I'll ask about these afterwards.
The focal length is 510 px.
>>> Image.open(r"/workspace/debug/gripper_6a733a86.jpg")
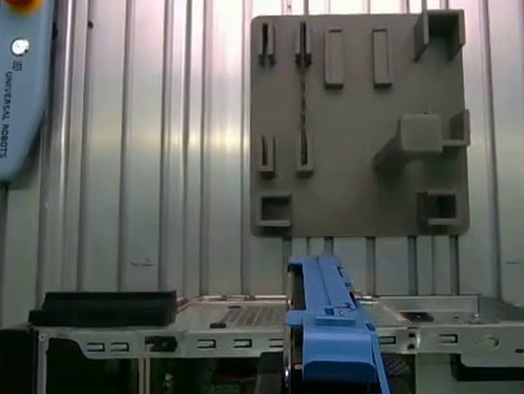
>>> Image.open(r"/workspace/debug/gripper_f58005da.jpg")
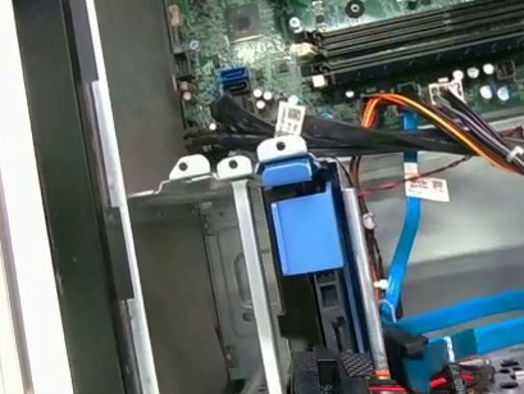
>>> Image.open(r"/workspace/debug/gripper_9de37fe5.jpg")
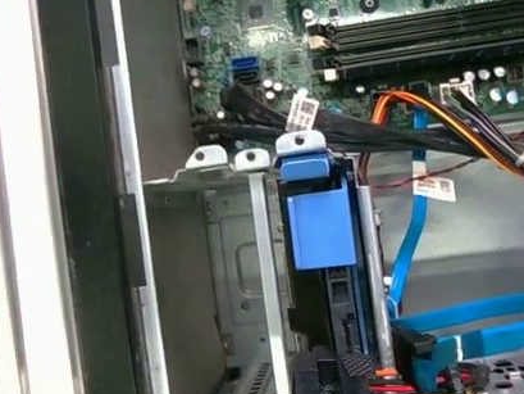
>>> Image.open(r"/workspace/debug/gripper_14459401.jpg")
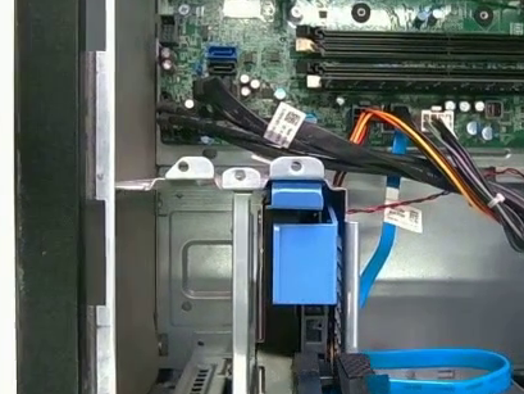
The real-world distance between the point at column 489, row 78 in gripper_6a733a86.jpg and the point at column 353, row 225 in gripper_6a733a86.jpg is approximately twenty centimetres.
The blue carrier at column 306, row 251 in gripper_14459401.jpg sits seventeen centimetres from the camera.
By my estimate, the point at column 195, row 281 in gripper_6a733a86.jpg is forty-nine centimetres from the camera.
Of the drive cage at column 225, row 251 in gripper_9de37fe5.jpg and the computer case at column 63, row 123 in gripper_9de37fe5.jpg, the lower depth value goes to the computer case.
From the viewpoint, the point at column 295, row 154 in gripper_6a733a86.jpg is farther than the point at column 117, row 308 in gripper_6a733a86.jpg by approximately fourteen centimetres.
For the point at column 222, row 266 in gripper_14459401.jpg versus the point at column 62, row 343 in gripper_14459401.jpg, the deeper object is the point at column 222, row 266 in gripper_14459401.jpg.
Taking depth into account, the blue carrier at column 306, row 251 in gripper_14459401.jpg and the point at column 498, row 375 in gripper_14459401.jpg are eight centimetres apart.
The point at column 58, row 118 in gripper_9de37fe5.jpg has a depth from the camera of seventeen centimetres.
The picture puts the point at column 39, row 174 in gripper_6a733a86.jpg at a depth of fifty-two centimetres.
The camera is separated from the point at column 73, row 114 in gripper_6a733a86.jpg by fifty-two centimetres.
